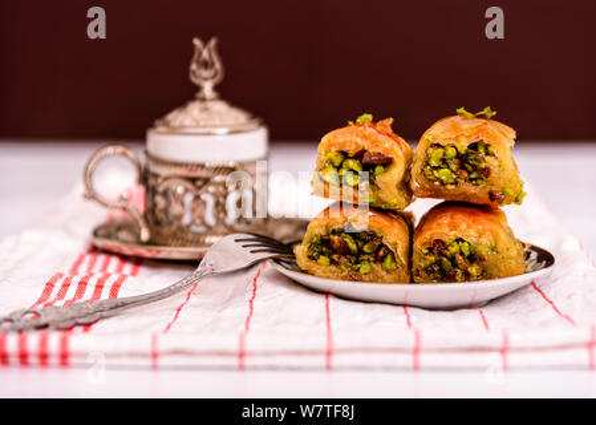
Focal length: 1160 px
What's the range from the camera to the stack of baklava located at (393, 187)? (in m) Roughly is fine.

Maybe 0.51m.

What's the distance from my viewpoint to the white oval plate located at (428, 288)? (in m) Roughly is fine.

About 0.48m from the camera.

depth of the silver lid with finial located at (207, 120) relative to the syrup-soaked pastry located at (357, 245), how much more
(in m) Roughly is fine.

by 0.09m

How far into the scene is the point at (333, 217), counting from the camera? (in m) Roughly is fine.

I'd estimate 0.51m.

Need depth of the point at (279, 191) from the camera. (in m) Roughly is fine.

It's 0.76m away.

